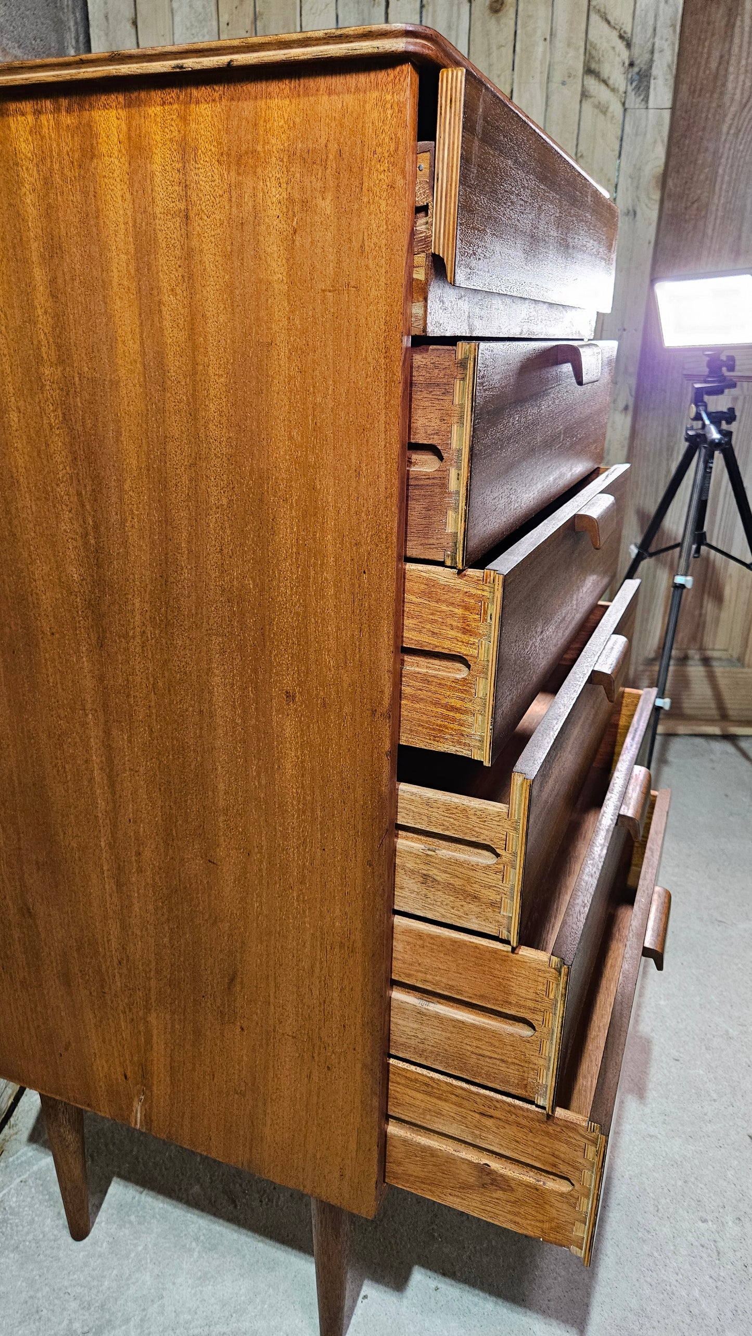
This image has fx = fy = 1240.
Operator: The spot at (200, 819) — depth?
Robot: ~1059 mm
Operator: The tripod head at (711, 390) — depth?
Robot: ~2141 mm
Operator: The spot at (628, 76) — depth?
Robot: ~2170 mm
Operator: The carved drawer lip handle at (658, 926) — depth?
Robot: ~1421 mm
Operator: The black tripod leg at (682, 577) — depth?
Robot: ~2206 mm
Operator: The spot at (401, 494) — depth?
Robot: ~941 mm
